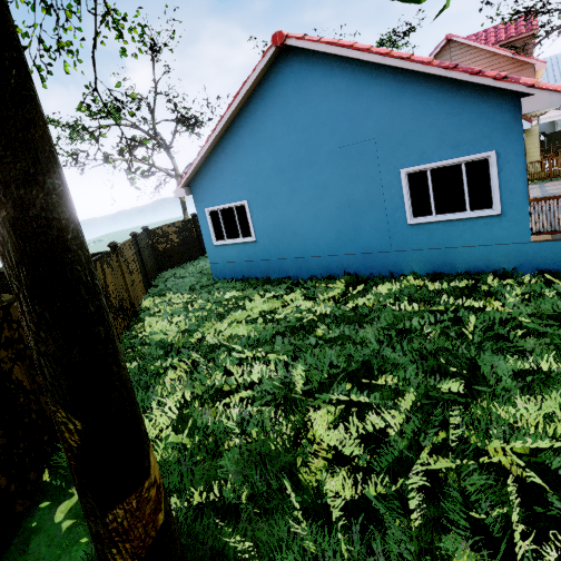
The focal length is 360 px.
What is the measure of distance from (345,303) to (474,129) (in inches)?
196

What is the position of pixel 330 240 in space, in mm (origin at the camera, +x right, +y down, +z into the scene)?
(1453, -1210, 10662)

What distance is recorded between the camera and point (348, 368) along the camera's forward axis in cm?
591

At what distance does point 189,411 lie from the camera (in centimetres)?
574

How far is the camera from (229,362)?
6940mm

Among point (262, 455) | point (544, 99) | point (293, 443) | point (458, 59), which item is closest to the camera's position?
point (262, 455)

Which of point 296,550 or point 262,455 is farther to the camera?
point 262,455

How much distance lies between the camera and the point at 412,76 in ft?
26.5

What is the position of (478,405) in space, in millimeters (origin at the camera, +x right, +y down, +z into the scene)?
(2492, 1568, 4792)

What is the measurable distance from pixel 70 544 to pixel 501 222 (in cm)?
940

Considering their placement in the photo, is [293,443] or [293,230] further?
[293,230]

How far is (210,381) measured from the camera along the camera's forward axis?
6.33 m

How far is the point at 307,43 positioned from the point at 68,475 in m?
10.1

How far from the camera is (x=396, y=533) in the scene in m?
3.29

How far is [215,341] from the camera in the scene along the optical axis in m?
7.96

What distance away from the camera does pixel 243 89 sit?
10.1 meters

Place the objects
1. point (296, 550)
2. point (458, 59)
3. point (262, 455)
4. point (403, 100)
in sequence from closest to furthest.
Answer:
1. point (296, 550)
2. point (262, 455)
3. point (403, 100)
4. point (458, 59)

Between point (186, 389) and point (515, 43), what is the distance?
26.2m

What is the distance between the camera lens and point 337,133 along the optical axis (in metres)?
9.41

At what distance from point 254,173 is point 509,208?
6948mm

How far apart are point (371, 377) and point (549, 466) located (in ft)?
8.30

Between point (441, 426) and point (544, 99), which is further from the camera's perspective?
point (544, 99)

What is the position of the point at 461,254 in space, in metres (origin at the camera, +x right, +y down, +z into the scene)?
(4.39, -0.67, 8.93)
